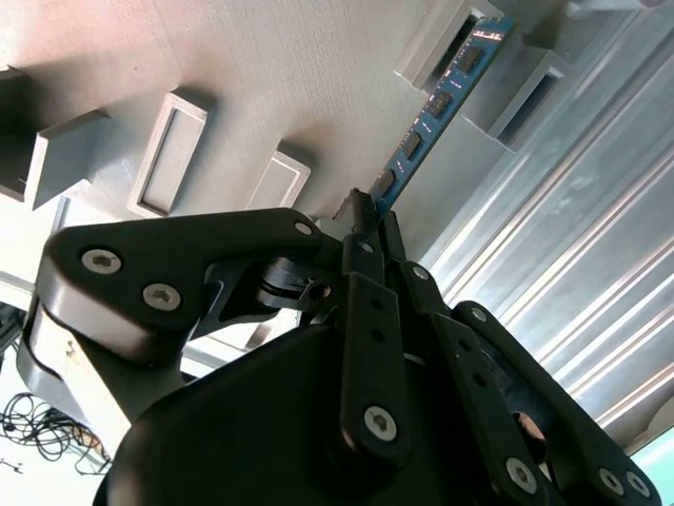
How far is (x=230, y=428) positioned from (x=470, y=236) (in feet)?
0.581

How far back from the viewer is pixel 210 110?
17.6 cm

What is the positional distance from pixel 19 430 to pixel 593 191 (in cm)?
178.4

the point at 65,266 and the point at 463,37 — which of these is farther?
the point at 463,37

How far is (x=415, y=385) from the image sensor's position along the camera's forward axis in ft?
0.289

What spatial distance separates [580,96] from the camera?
180 millimetres

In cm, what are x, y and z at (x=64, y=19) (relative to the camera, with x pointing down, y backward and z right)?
(-8.9, -15.9, -10.4)

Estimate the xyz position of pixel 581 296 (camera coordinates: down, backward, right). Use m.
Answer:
(0.026, -0.233, 0.139)

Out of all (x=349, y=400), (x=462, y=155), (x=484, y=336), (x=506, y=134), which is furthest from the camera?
(x=462, y=155)

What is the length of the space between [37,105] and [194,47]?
75 mm

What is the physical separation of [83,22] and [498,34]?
15.3cm

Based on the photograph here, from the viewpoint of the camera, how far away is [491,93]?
0.171 metres

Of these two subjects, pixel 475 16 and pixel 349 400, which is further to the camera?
pixel 475 16

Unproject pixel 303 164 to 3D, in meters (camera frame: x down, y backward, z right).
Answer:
(-0.036, -0.176, -0.013)

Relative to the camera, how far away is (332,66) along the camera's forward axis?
16.8 centimetres

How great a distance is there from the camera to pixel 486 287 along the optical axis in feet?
0.754

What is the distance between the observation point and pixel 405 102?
175 mm

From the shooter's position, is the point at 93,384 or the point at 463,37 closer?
the point at 93,384

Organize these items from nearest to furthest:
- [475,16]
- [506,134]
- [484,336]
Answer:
1. [484,336]
2. [475,16]
3. [506,134]

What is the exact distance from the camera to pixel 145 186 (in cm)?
18.2

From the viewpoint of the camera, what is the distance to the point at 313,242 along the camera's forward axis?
11.5 cm

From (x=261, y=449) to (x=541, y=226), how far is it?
194 millimetres

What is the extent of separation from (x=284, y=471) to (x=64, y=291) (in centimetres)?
4.7
